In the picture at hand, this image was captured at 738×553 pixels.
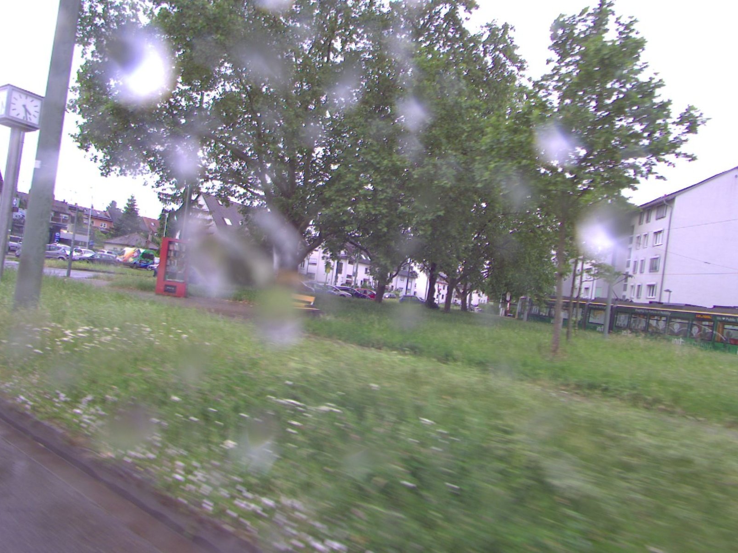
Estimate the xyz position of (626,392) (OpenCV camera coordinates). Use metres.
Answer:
(4.85, 2.10, 8.42)

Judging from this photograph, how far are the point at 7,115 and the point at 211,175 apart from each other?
15.8 metres

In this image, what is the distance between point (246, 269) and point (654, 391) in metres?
66.6

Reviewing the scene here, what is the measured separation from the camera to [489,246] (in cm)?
3266

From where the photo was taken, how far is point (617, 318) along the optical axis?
36.4 meters

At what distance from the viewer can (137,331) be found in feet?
20.3

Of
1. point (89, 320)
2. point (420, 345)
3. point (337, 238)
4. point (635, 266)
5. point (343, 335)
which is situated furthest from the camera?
point (635, 266)

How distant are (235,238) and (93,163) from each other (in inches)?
1892

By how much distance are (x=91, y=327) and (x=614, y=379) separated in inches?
370

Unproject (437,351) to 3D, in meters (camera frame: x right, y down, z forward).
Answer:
(1.68, 1.78, 11.13)

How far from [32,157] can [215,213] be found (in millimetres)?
54891

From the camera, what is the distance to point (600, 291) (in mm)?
53369

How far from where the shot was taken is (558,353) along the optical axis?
503 inches

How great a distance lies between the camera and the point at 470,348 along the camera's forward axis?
11650 mm

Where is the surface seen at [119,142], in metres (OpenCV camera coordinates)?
(-9.95, -5.13, 18.48)

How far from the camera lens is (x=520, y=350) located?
527 inches

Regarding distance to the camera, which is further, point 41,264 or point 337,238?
point 337,238

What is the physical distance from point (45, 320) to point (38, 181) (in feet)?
7.35

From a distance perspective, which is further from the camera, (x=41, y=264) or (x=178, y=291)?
(x=178, y=291)

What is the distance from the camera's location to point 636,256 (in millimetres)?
50263

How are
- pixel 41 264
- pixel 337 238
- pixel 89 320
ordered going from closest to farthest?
pixel 89 320 → pixel 41 264 → pixel 337 238

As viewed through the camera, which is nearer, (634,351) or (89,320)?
(89,320)

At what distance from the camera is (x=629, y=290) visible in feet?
167
